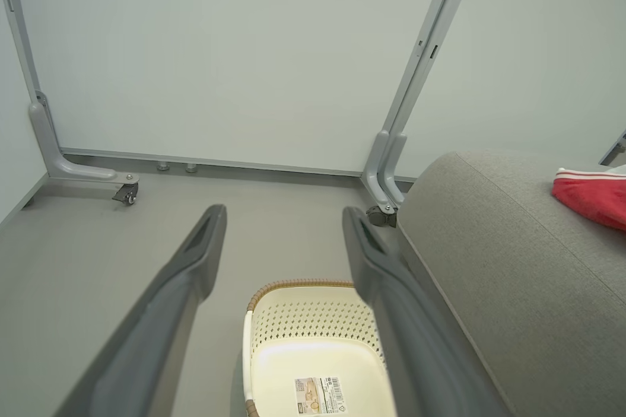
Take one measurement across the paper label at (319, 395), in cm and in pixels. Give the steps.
Physical size ≈ 8.1 cm
Endpoints: (296, 397), (342, 394)
Size in the image = √((342 - 296)² + (397 - 394)²) = 46 px
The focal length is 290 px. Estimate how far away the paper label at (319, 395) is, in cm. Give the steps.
Depth = focal length · physical size / size in the image = 290 · 8.1 / 46 = 51.1 cm
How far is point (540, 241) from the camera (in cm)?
41.8
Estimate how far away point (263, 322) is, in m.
0.505
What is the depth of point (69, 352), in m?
0.480
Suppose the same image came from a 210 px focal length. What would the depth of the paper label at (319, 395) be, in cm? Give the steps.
Depth = focal length · physical size / size in the image = 210 · 8.1 / 46 = 37.0 cm
